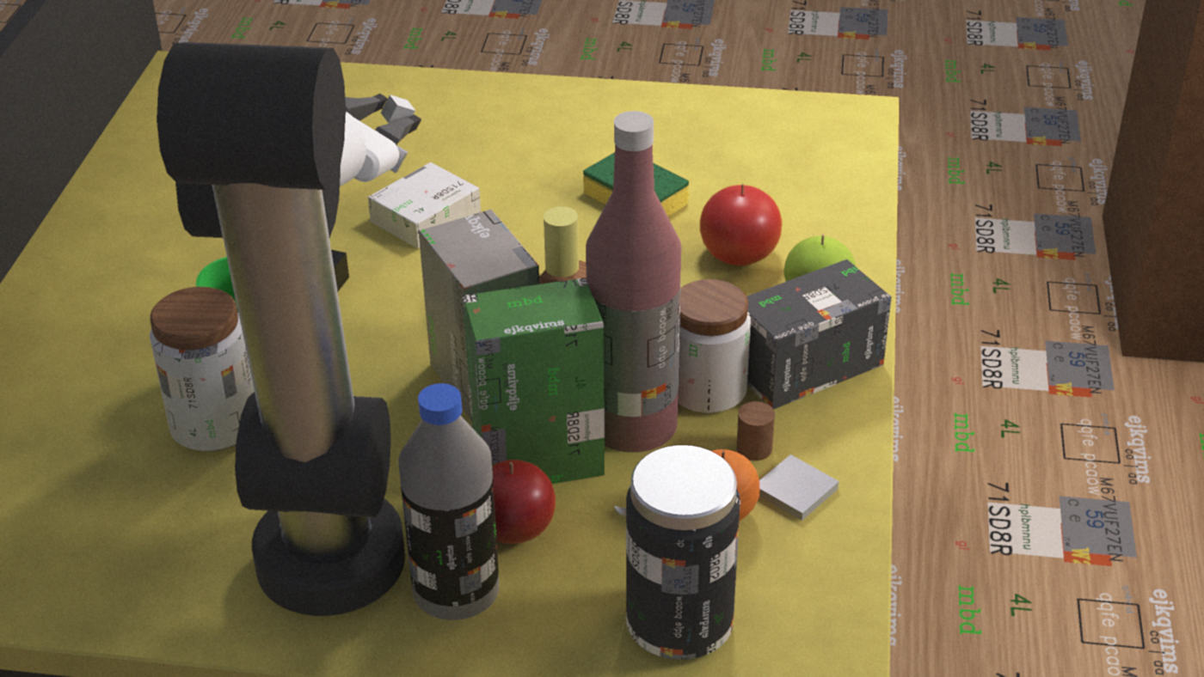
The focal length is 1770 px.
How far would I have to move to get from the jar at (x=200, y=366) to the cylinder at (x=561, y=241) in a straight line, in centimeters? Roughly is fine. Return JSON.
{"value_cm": 31}

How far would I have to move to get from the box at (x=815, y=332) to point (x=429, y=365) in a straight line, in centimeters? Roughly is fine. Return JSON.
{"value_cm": 35}

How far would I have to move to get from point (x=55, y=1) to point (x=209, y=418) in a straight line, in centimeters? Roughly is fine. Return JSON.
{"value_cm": 54}

